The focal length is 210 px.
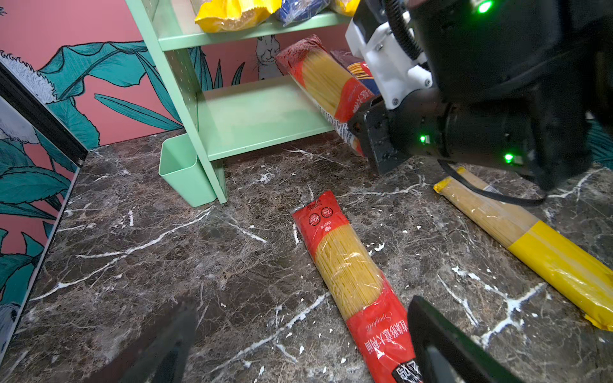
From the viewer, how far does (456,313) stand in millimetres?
306

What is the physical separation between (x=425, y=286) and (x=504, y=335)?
0.340 ft

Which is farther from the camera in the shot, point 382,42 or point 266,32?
point 266,32

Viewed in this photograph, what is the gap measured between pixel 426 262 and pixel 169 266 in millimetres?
424

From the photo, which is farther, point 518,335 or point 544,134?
point 518,335

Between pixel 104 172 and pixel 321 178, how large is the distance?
0.496m

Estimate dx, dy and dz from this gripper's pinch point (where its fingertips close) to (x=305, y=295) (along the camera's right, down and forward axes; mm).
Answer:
(8, 107, 233)

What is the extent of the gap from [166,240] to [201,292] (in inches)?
4.80

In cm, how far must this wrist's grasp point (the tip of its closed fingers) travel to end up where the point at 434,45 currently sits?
13.8

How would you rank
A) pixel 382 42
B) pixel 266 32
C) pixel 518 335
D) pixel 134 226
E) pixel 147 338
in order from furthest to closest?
pixel 134 226, pixel 518 335, pixel 266 32, pixel 382 42, pixel 147 338

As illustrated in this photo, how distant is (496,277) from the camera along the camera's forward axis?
13.19 inches

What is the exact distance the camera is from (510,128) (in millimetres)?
122

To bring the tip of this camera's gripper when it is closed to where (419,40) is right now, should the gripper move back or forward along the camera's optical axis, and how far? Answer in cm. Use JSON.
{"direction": "forward", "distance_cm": 2.2}

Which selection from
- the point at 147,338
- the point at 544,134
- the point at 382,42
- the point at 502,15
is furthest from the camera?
the point at 382,42

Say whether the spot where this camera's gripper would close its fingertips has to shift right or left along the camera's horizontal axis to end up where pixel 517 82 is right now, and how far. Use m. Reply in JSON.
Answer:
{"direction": "right", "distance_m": 0.107}

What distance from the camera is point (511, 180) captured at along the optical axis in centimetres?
44.9

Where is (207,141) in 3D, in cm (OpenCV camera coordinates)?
(-15.2, -6.6, 35.3)

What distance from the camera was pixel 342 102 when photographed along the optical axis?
29.4 centimetres

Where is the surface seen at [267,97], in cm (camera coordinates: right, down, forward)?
(-6.6, -16.2, 42.9)

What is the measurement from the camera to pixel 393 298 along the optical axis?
0.293 metres

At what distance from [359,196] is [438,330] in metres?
0.369

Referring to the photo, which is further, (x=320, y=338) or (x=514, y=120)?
(x=320, y=338)

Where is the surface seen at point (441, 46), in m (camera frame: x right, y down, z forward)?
(0.072, -0.066, 0.109)

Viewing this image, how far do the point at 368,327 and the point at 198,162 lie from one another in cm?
33.4

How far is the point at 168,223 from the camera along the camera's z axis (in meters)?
0.409

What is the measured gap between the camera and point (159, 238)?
39.0cm

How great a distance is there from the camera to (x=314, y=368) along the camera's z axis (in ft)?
0.903
